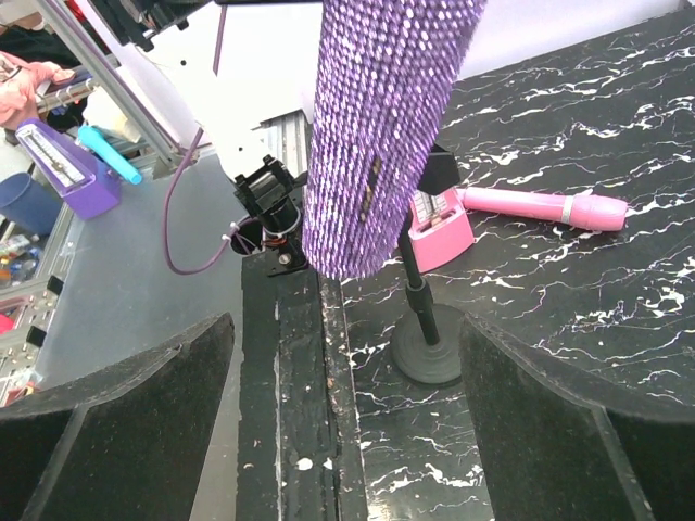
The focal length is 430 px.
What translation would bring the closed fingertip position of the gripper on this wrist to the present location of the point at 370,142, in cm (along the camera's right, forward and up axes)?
(0.8, -3.1, 5.4)

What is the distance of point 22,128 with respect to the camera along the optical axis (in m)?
0.768

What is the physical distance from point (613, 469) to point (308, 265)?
605 mm

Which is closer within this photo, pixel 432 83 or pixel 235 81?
pixel 432 83

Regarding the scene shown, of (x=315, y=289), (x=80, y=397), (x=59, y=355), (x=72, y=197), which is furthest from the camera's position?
(x=72, y=197)

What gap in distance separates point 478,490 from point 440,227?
301mm

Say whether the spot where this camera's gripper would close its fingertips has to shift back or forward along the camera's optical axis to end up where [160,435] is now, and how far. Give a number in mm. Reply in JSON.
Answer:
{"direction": "back", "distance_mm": 58}

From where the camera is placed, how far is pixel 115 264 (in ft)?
2.600

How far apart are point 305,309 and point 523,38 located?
2.189 ft

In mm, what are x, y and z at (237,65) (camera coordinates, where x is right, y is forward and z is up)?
(-211, 805, 379)

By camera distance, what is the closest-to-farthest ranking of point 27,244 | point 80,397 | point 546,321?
point 80,397, point 546,321, point 27,244

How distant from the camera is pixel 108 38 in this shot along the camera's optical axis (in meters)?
0.746

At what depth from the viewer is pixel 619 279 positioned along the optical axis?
1.667ft

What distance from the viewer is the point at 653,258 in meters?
0.510

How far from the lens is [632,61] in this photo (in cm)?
71.0

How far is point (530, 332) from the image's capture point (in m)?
0.502

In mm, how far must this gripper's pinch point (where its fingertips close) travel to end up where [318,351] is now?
435

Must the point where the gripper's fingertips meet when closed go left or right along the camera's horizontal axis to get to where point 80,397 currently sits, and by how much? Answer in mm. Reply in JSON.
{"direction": "left", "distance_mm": 46}

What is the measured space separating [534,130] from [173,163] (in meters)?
0.723

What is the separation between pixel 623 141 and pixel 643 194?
107 millimetres

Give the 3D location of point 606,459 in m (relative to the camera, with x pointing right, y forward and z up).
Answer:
(0.039, 0.063, -0.029)

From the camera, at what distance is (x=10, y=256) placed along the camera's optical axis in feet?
7.192

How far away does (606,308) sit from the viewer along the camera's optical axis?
1.617ft

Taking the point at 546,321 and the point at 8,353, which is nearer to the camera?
the point at 546,321

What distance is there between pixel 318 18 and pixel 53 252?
2.281 feet

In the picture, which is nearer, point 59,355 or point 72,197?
point 59,355

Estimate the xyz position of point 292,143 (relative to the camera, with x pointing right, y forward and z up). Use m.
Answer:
(-0.111, 0.850, 0.242)
